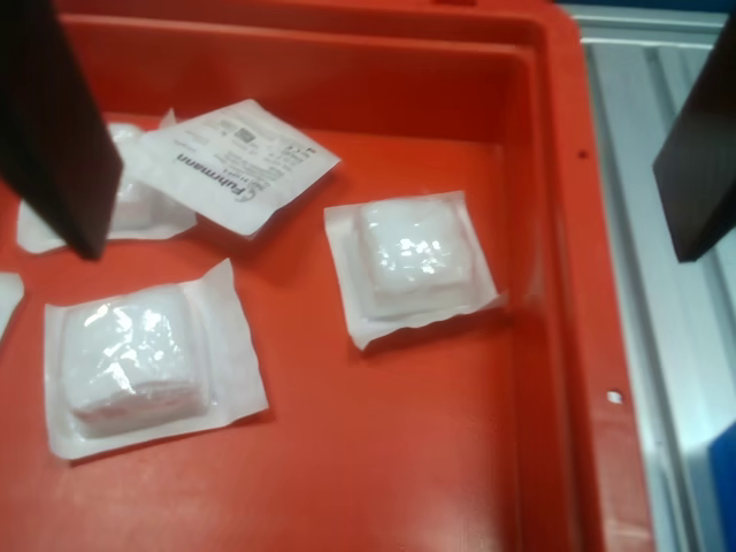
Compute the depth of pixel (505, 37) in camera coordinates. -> It's 330 millimetres away.
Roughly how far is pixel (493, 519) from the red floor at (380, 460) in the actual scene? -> Close to 49 millimetres.
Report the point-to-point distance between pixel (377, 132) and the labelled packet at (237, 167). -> Roughly 92 millimetres in a straight line.
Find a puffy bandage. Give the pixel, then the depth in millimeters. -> (415, 258), 304 millimetres
